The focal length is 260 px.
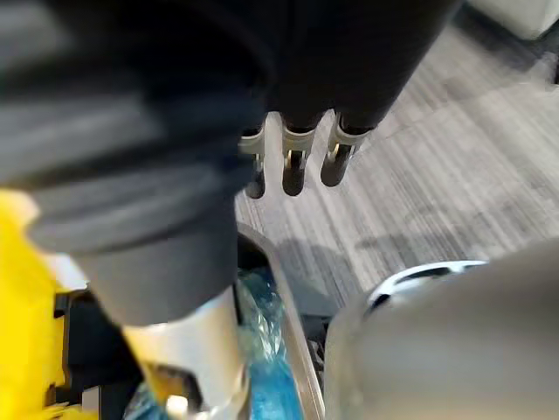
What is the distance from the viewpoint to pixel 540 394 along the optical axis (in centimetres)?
8.3

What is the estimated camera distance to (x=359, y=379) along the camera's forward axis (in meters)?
0.16

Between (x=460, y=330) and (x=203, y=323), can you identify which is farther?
(x=460, y=330)

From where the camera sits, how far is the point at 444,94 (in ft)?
1.87

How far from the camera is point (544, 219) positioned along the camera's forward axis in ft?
1.44

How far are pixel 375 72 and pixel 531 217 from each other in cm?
57.1

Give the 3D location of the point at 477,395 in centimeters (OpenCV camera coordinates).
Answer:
(7.7, 6.5, 9.8)

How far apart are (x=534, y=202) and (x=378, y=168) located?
0.27 m

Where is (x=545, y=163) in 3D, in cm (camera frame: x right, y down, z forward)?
(48.4, -10.3, 45.8)

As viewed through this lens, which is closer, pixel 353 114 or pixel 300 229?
pixel 353 114

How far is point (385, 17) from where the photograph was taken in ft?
0.16

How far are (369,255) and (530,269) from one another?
0.46 metres

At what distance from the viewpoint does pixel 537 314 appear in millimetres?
89

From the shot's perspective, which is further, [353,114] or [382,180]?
[382,180]

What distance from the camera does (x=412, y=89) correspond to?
1.986 ft

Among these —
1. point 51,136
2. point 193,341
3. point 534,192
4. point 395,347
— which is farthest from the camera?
point 534,192

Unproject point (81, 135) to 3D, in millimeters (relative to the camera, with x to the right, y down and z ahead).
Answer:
(-29, -13, 40)

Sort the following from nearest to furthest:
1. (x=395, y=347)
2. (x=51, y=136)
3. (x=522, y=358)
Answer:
1. (x=51, y=136)
2. (x=522, y=358)
3. (x=395, y=347)

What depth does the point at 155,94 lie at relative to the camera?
43 mm

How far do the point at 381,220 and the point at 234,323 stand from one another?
1.760 ft

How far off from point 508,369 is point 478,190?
1.690ft

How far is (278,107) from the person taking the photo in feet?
0.24

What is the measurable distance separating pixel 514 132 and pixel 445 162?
0.13 meters
